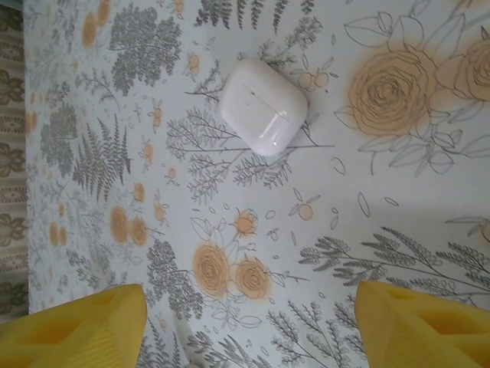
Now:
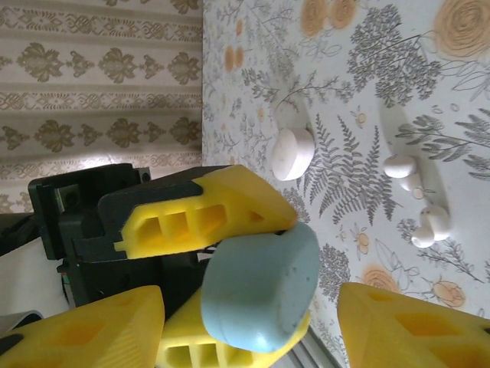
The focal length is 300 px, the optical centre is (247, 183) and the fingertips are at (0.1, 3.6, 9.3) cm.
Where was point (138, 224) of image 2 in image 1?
out of view
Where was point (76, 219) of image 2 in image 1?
out of view
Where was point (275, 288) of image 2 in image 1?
out of view
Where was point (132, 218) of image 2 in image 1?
out of view
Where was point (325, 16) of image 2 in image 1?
[127, 231]
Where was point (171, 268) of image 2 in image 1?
out of view
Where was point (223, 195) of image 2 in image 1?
out of view
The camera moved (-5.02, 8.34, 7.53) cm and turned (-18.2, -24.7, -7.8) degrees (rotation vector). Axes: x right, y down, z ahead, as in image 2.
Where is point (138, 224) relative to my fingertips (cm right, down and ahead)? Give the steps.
Match in image 1: out of view, so can't triangulate
Depth ~ 10.9 cm
Right of the camera = (x - centre x) * depth / focal length = (138 - 247) * 10.9 / 300 = -4.0 cm
Down from the camera = (y - centre y) * depth / focal length = (224 - 183) * 10.9 / 300 = 1.5 cm
From the fingertips = (right, down, depth) - fingertips = (-4.0, 1.5, 10.9) - (0.1, 3.6, 9.3) = (-4.1, -2.1, 1.6) cm
Between the fingers? no
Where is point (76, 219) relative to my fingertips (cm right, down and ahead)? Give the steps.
Match in image 1: out of view, so can't triangulate
Depth ~ 11.2 cm
Right of the camera = (x - centre x) * depth / focal length = (76 - 247) * 11.2 / 300 = -6.4 cm
Down from the camera = (y - centre y) * depth / focal length = (219 - 183) * 11.2 / 300 = 1.3 cm
From the fingertips = (right, down, depth) - fingertips = (-6.4, 1.3, 11.2) - (0.1, 3.6, 9.3) = (-6.5, -2.3, 1.9) cm
Between the fingers? no
